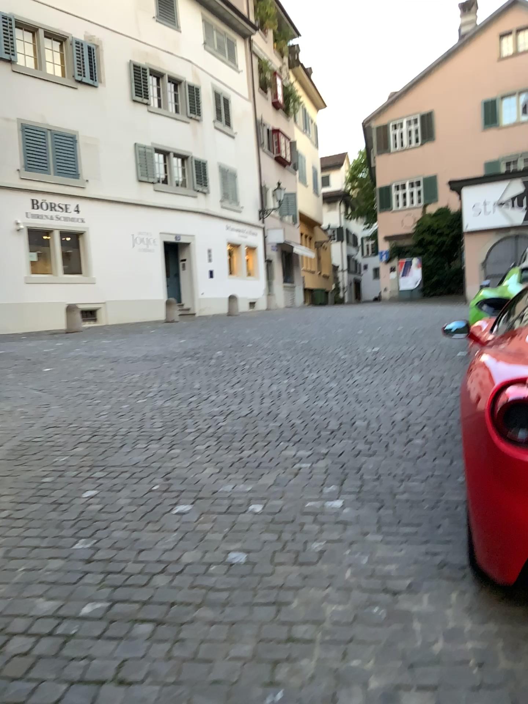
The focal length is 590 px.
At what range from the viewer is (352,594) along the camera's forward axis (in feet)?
7.81

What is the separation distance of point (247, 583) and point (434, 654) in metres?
0.84

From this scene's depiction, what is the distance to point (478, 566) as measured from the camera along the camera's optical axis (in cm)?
219

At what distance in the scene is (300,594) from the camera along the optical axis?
2.40m

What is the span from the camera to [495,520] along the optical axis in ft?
6.40

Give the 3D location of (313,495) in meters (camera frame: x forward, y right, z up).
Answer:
(3.47, 0.30, -0.89)

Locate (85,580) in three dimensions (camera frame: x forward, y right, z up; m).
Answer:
(2.62, -0.79, -1.05)

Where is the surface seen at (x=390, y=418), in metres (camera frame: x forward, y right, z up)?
(4.99, 1.09, -0.63)

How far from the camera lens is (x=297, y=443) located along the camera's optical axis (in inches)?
179

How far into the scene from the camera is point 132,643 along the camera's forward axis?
7.05ft

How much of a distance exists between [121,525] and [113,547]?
0.89 ft

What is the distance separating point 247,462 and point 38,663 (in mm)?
2235

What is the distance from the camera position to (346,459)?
13.4 ft

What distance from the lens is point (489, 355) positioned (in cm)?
222

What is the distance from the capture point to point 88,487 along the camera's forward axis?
12.6 ft

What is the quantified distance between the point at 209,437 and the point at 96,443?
0.93 m

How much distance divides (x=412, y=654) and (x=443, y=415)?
10.4 feet

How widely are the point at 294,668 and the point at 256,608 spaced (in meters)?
0.40
